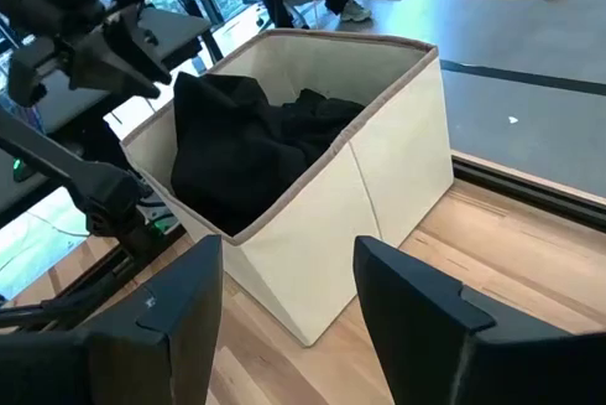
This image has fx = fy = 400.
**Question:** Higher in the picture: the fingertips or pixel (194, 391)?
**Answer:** the fingertips

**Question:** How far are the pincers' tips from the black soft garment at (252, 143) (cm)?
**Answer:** 33.9 centimetres

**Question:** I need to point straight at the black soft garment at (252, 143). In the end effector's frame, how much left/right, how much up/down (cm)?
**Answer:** left: 1.9 centimetres and down: 5.9 centimetres

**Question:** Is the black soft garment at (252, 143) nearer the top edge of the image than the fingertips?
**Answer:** yes

